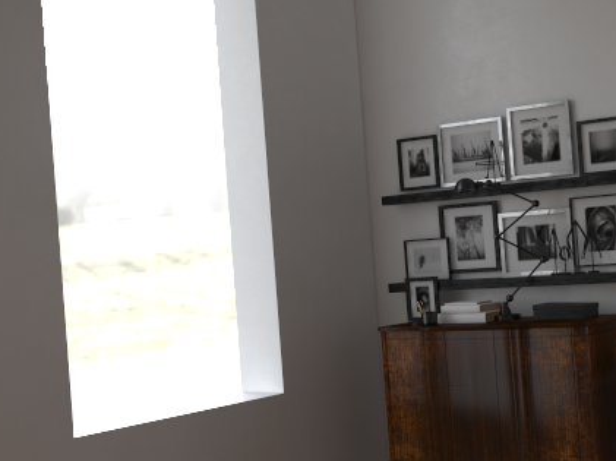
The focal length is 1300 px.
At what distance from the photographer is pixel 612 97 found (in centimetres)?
719

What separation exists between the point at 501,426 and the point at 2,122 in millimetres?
3023

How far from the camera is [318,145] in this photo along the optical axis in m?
7.69

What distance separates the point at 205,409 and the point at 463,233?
195 centimetres

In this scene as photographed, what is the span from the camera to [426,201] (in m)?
7.67

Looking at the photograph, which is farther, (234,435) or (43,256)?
(234,435)

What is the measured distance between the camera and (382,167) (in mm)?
8033

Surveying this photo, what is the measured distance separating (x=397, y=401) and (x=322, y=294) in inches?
31.1

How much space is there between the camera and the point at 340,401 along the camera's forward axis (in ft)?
25.3

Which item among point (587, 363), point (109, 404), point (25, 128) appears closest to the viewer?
point (25, 128)

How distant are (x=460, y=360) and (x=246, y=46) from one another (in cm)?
211

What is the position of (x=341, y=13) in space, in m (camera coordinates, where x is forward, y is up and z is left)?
(7.99, 1.32, -0.20)

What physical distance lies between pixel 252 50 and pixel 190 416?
6.91 feet

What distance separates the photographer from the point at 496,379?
22.5 feet

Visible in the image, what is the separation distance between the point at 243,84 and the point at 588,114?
1903mm

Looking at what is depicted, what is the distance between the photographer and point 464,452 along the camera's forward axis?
6973 mm

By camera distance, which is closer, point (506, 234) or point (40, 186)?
point (40, 186)

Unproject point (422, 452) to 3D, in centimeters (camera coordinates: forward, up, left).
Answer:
(719, -122, -62)

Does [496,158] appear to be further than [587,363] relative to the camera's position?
Yes

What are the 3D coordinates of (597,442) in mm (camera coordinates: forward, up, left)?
(6686, -1073, -1454)

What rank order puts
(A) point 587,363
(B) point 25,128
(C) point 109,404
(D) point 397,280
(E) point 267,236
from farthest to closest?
(C) point 109,404
(D) point 397,280
(E) point 267,236
(A) point 587,363
(B) point 25,128

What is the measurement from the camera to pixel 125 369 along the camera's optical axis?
81.8 feet

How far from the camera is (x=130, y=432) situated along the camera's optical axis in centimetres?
624
